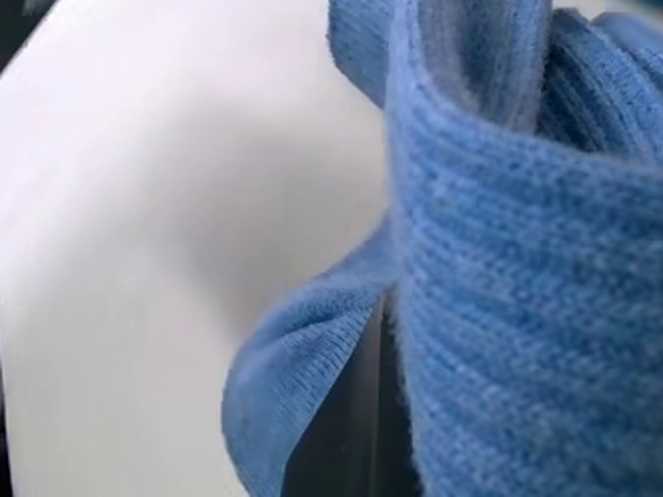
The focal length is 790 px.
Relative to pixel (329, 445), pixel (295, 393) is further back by 5 cm.
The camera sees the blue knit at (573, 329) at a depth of 5 cm.
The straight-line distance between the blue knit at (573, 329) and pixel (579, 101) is 3 cm.
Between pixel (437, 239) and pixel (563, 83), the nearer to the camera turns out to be pixel (437, 239).
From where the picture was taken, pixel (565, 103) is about 8 cm away.
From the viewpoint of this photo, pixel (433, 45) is 6 cm away.
